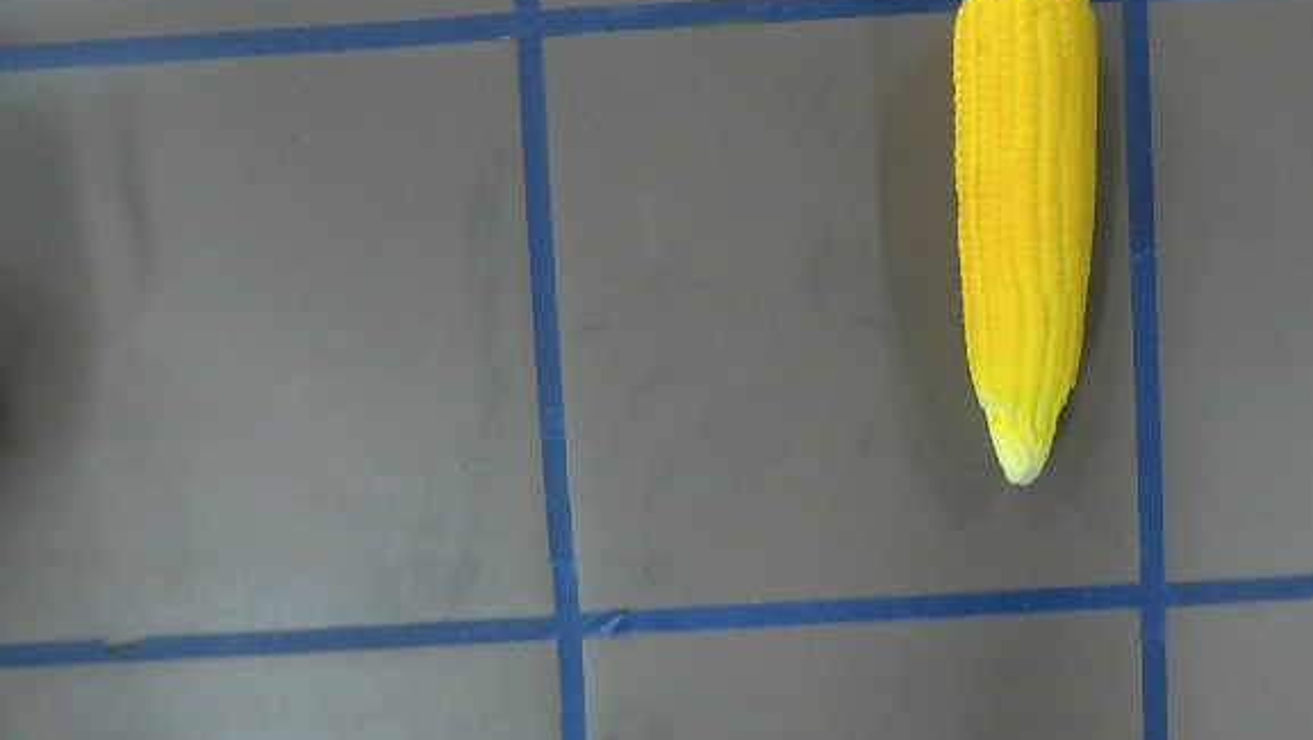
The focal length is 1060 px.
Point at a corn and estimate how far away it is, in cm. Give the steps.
Location: (1025, 44)
Edges: (959, 220), (1091, 220)
Size in pixels = 1091 - 959 = 132 px
Real size ~ 4.6 cm
Depth = focal length * real size / size in pixels = 1060 * 4.6 / 132 = 36.9 cm
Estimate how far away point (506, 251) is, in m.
0.420
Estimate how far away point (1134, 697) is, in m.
0.431
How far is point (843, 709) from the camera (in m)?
0.433
